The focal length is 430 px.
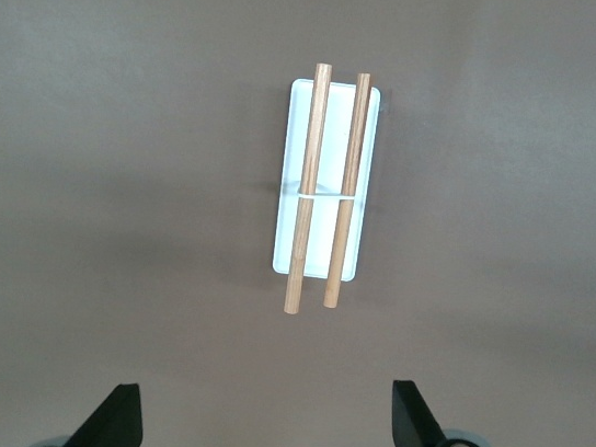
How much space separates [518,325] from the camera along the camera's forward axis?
0.552 meters

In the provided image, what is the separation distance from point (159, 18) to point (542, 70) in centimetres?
45.5

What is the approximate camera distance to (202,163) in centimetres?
53.0

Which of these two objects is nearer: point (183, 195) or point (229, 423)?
point (183, 195)

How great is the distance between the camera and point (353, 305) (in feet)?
1.822

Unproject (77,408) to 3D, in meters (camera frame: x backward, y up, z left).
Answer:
(-0.597, -0.264, 0.316)

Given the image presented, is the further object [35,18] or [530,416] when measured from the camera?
[530,416]

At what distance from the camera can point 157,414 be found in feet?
1.950

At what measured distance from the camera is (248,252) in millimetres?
548

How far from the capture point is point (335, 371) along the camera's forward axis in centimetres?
57.3

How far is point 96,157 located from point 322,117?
0.314m

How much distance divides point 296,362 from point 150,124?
0.362m

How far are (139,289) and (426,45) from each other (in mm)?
472

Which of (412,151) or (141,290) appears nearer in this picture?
(412,151)

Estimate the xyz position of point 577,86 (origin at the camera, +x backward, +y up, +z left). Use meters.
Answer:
(-0.497, 0.161, -0.328)

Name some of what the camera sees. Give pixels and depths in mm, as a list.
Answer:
- rack (325,196): 445 mm

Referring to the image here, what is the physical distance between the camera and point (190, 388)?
585mm

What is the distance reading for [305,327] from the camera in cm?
56.3
